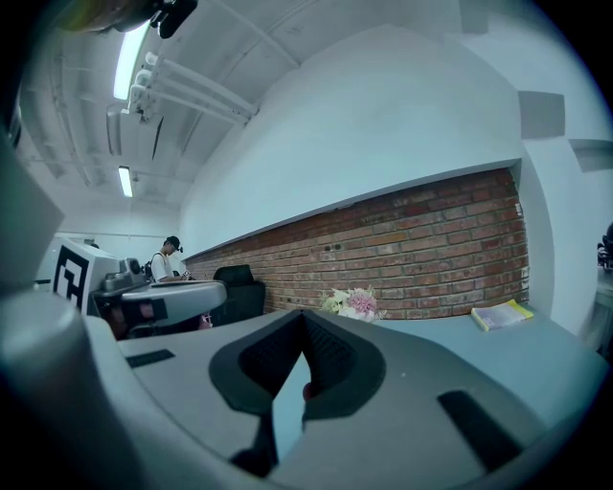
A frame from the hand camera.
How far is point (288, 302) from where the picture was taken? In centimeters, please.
108.3
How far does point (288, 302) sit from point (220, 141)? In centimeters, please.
259.6
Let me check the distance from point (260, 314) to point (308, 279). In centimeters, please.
51.1
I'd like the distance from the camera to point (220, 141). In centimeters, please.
189.8
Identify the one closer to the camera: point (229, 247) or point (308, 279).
point (308, 279)
